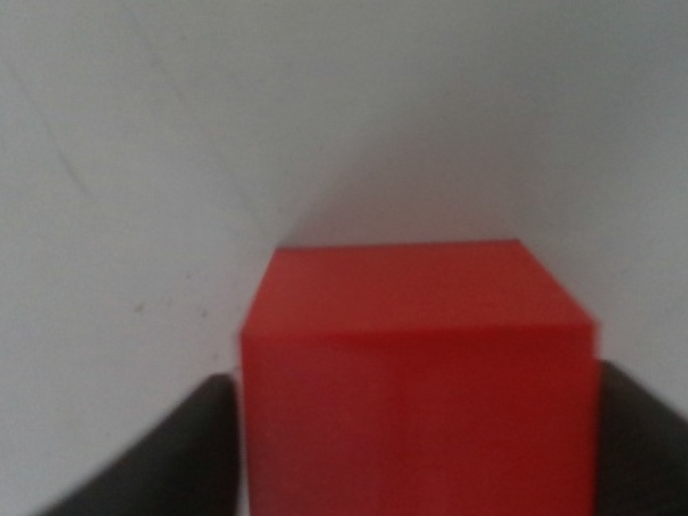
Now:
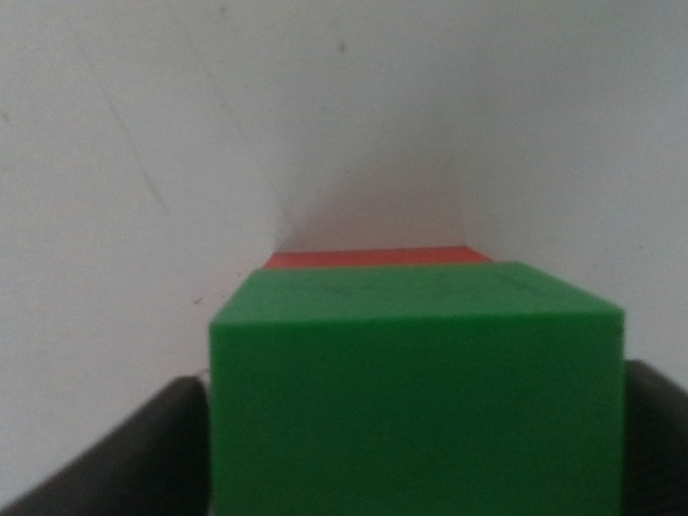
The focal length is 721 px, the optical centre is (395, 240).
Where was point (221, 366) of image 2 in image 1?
moved
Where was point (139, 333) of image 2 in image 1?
[65, 335]
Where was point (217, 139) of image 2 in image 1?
[144, 95]
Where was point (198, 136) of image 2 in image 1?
[119, 91]
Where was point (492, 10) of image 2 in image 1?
out of view
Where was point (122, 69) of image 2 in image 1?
[12, 4]
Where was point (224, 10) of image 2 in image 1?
out of view
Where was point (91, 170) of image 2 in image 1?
out of view
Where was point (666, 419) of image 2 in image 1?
on the gripper
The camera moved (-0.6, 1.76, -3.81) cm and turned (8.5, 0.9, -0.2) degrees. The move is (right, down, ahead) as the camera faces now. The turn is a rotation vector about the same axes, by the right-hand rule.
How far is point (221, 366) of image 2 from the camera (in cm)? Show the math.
In image 1: it moved, so can't triangulate
Estimated depth ≈ 8.5 cm
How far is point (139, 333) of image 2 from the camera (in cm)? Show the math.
In image 1: (65, 335)
Lens distortion: small
Corrected for the turn = (65, 335) rotated by (-8.5, -0.9, 0.2) degrees = (40, 447)
Disparity in y = 447 - 333 = 114 px
Pixels from centre = 447 - 240 = 207 px
Depth = (focal length · move down - pixels from centre · move ahead) / disparity = (721 · 1.76 - 207 · (-3.81)) / 114 = (1268.96 - (-788.67)) / 114 = 2057.63 / 114 = 18.0 cm
